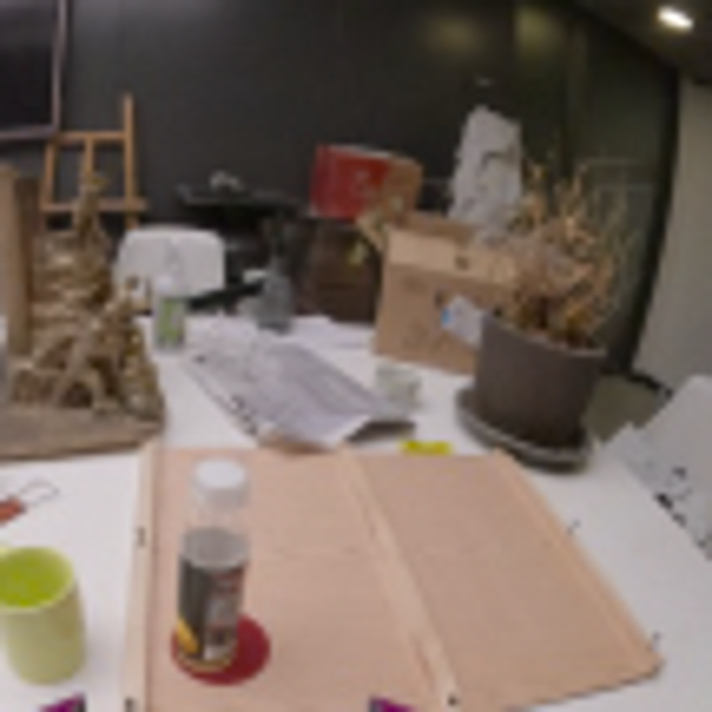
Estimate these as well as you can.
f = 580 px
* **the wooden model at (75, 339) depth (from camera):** 30 inches.
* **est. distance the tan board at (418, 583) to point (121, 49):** 102 inches.
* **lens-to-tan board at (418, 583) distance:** 23 inches.
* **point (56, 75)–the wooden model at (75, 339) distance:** 79 inches.
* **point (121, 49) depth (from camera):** 88 inches.
